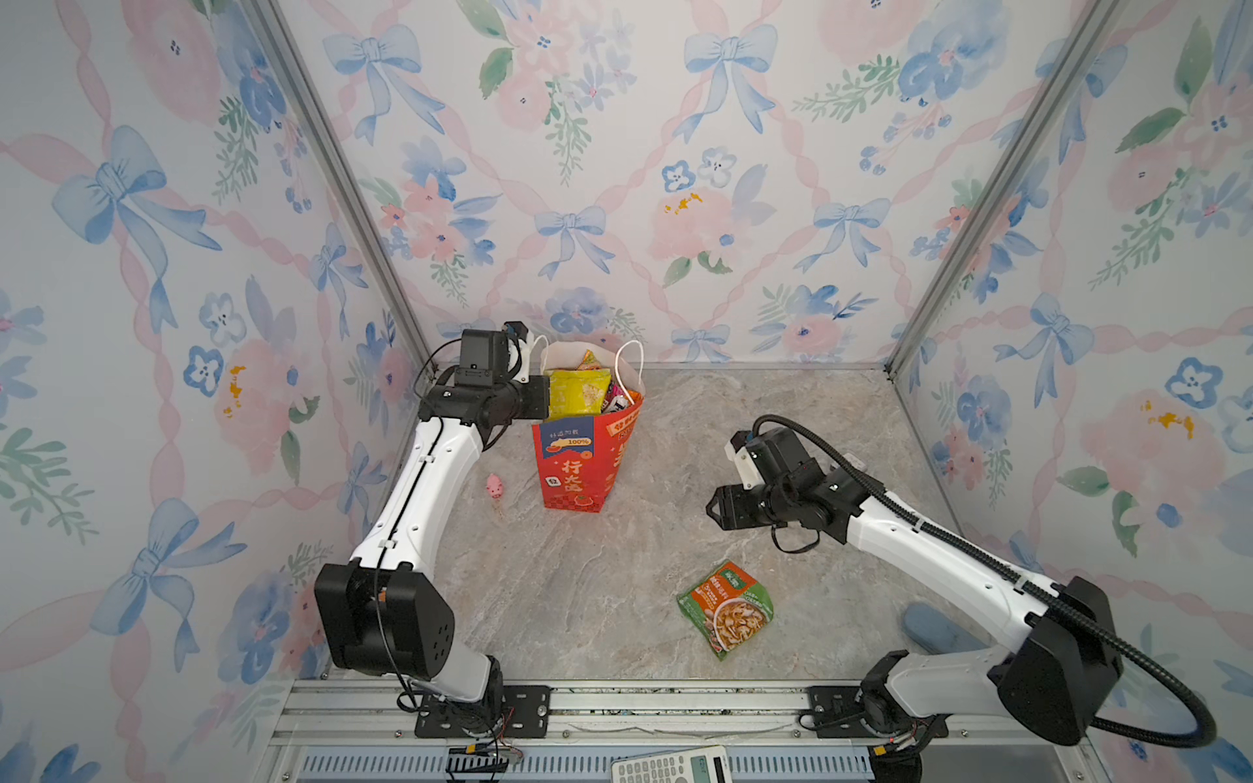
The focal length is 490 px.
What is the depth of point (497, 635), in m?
0.83
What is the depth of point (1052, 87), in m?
0.77
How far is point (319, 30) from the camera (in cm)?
73.1
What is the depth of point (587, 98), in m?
0.82
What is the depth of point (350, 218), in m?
0.92
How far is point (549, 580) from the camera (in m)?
0.89
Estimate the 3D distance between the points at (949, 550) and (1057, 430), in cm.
49.5
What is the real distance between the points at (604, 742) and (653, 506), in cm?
40.7
